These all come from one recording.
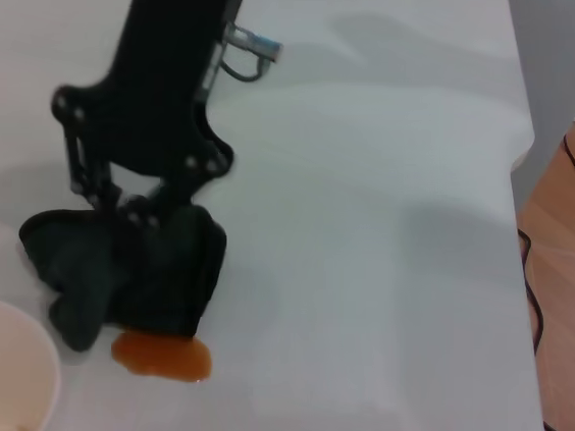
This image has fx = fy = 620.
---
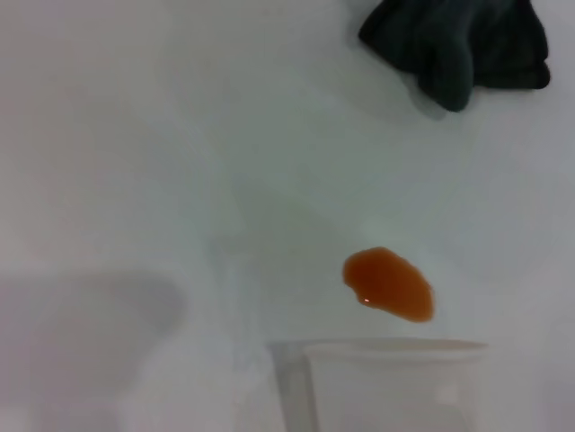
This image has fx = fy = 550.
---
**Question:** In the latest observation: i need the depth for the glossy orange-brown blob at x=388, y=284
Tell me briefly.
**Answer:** Close to 26.9 cm.

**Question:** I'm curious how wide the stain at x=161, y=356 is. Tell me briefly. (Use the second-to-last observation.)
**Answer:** 2.1 cm

